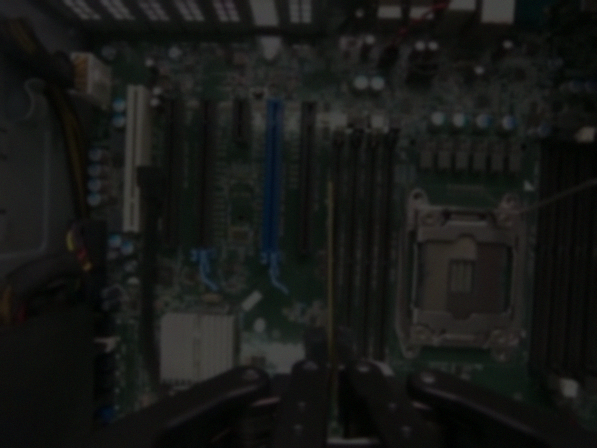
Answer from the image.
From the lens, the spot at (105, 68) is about 22 centimetres away.
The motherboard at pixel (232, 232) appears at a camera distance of 23 centimetres.
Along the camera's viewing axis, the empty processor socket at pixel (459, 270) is 22 centimetres out.
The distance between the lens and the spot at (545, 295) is 22 centimetres.
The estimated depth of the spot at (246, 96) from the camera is 23 centimetres.
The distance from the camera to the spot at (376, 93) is 22 centimetres.
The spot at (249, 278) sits 23 centimetres from the camera.
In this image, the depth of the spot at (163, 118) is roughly 23 centimetres.
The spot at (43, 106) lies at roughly 19 centimetres from the camera.
